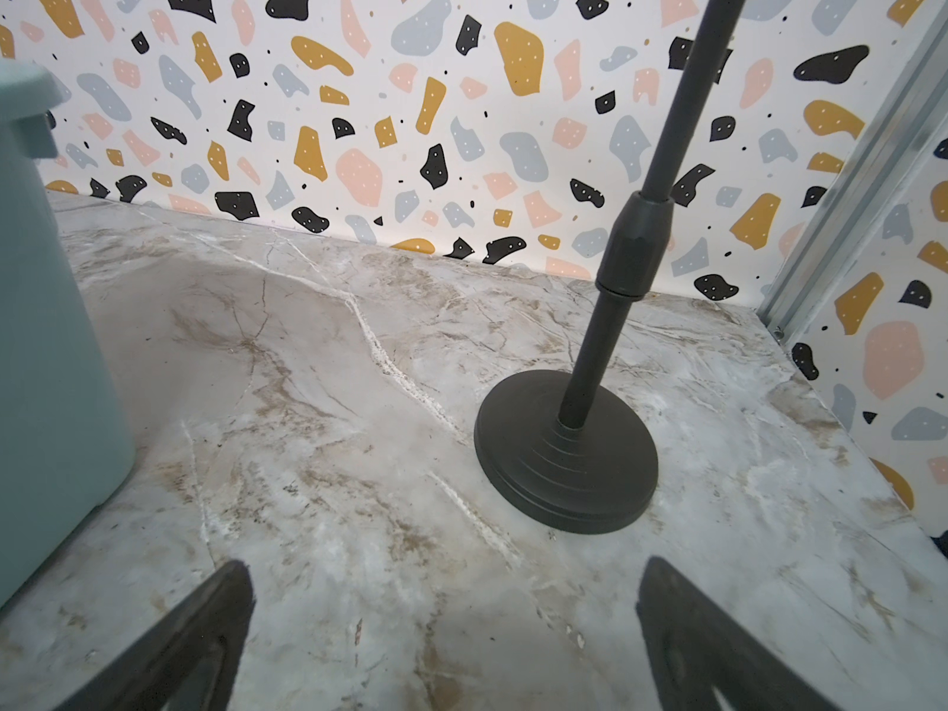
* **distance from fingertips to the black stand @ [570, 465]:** 15.0 cm
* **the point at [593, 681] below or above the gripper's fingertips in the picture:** below
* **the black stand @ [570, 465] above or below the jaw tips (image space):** above
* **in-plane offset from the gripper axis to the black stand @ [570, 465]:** right 7.0 cm and down 6.7 cm
